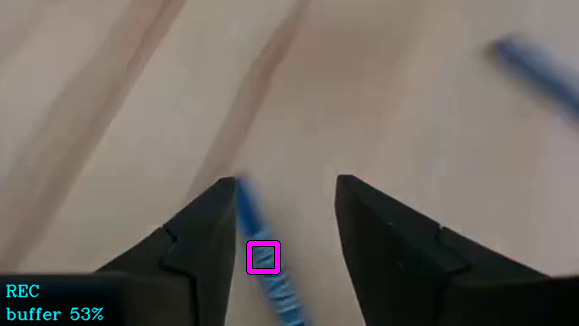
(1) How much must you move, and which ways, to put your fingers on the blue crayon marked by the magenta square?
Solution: Go 0.5 cm left, 3.5 cm down and 1.5 cm forward.
